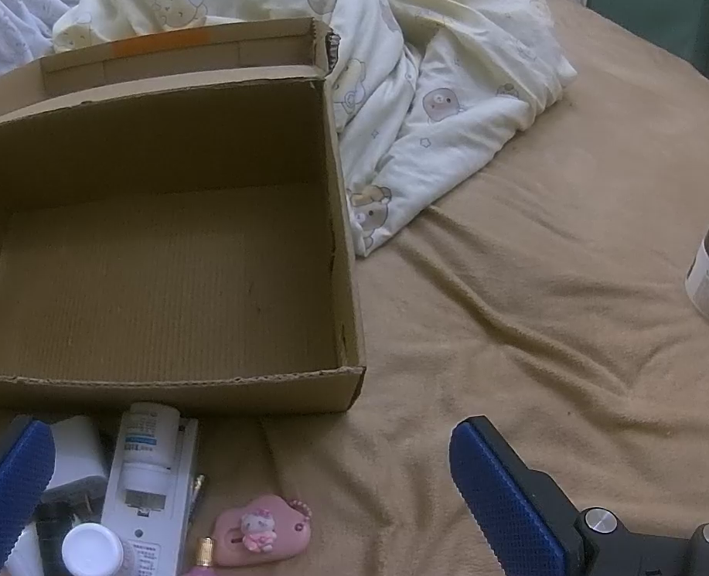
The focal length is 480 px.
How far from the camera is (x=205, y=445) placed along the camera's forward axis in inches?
9.96

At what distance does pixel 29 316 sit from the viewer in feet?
0.952

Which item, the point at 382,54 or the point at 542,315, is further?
the point at 382,54

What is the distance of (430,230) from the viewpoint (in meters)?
0.376

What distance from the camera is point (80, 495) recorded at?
20.0cm

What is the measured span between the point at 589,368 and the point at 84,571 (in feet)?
1.001

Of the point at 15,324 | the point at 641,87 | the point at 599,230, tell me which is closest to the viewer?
the point at 15,324

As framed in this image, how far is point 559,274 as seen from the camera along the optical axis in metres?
0.339

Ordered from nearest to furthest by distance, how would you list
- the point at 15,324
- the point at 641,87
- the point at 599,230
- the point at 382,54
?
1. the point at 15,324
2. the point at 599,230
3. the point at 382,54
4. the point at 641,87

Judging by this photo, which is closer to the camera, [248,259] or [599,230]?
[248,259]

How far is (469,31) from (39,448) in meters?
0.526

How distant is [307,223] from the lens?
0.339 meters

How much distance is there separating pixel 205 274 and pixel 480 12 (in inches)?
16.95

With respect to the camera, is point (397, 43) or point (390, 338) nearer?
point (390, 338)

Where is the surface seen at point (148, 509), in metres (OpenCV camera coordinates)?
(-0.100, 0.113, 0.205)

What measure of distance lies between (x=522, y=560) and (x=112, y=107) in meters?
0.307

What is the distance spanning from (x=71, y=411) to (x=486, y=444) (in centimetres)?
24.1

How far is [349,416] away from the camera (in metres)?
0.270

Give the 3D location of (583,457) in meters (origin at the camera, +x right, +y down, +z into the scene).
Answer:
(0.141, 0.098, 0.249)

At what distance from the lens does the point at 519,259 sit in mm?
350

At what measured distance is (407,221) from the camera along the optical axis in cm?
37.8

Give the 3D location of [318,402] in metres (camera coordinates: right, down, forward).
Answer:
(-0.017, 0.059, 0.240)

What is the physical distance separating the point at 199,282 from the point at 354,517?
185mm
